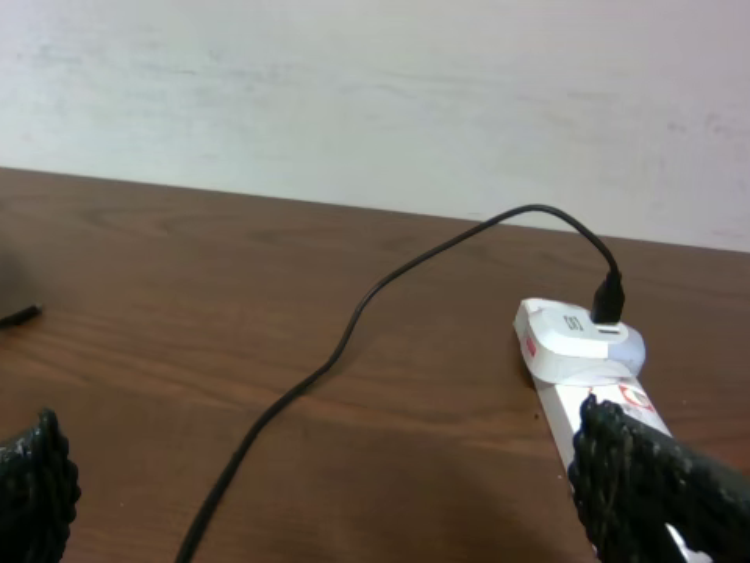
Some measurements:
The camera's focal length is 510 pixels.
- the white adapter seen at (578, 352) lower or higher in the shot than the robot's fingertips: higher
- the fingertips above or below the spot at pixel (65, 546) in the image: above
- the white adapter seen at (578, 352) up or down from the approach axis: down
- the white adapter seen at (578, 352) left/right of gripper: right
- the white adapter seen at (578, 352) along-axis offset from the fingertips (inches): 8
